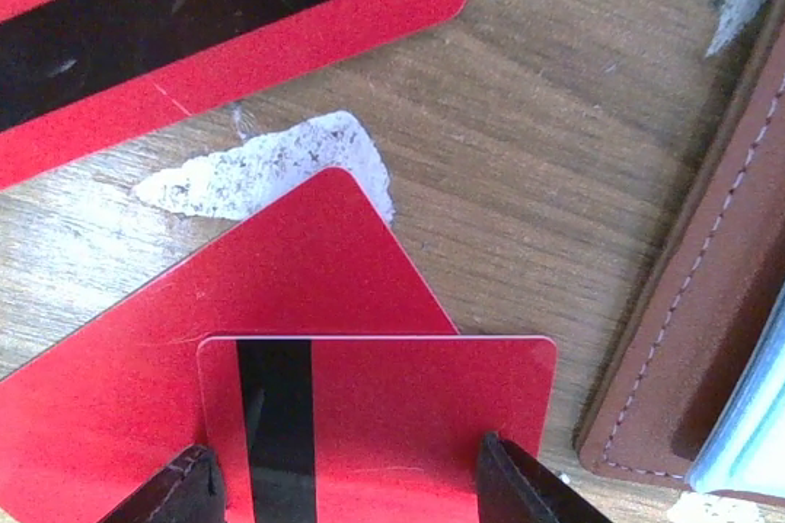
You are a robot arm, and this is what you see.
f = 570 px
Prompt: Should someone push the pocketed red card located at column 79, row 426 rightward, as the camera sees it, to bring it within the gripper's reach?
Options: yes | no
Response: yes

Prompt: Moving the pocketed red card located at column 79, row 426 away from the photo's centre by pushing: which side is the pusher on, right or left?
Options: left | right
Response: right

